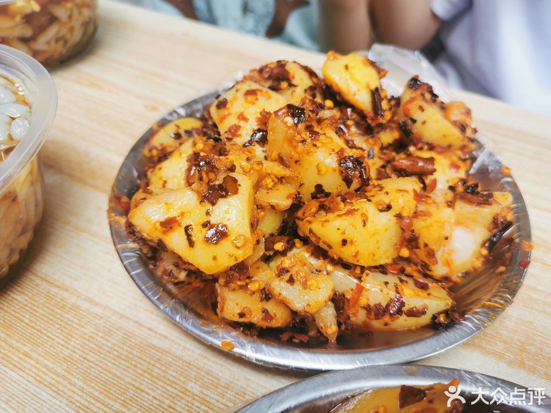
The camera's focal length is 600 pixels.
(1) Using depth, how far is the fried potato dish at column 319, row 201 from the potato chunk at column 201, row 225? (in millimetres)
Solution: The fried potato dish at column 319, row 201 and the potato chunk at column 201, row 225 are 54 millimetres apart.
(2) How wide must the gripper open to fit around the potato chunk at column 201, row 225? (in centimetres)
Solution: The real width of the potato chunk at column 201, row 225 is roughly 4.1 centimetres.
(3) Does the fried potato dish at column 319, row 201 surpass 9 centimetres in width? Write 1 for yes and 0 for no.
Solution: 1
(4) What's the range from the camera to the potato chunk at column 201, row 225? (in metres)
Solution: The potato chunk at column 201, row 225 sits 0.246 metres from the camera.
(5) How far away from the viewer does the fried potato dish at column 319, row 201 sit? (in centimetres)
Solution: From where the picture was taken, the fried potato dish at column 319, row 201 is about 26.6 centimetres away.
